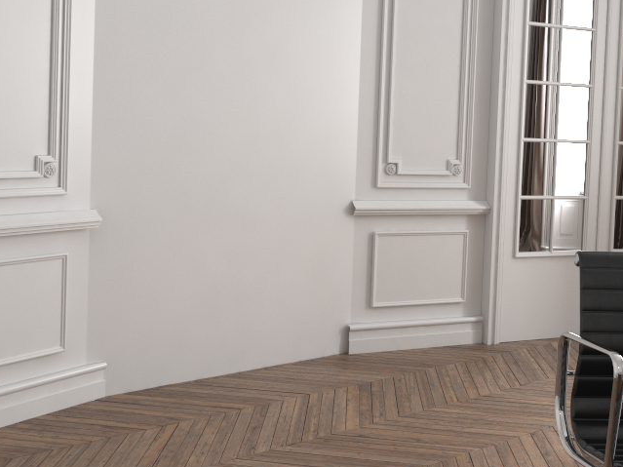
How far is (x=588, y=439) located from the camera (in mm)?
1985

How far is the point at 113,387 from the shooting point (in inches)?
152

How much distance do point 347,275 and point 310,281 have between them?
25cm

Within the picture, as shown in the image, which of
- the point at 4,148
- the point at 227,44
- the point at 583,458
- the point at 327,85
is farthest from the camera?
the point at 327,85

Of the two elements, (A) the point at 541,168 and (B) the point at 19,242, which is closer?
(B) the point at 19,242

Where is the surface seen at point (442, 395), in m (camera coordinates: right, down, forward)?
(0.60, 0.73, 3.98)

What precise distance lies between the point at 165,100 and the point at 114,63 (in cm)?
28

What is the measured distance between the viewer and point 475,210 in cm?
482

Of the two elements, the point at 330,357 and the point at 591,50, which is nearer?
the point at 330,357

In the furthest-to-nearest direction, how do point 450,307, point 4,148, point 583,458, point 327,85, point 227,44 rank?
1. point 450,307
2. point 327,85
3. point 227,44
4. point 4,148
5. point 583,458

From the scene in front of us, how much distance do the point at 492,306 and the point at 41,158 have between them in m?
2.66

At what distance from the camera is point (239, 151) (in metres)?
4.10

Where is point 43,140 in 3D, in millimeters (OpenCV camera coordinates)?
(-1067, -371, 3463)

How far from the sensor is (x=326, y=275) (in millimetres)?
4525

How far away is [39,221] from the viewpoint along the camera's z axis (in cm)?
344

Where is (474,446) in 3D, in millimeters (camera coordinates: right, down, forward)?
(626, 812, 3363)

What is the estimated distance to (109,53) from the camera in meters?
3.65

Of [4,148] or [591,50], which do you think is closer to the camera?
[4,148]

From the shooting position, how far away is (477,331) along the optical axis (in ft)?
16.2

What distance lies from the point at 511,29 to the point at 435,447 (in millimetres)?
2489

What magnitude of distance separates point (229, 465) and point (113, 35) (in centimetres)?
182

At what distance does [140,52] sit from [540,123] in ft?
7.84

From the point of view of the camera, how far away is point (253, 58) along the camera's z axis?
4090mm
